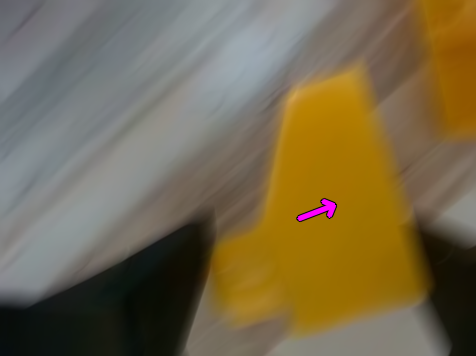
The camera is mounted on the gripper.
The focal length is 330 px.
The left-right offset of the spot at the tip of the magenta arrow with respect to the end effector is 4 mm to the right.
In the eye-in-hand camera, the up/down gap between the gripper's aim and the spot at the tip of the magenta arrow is 19 mm up.
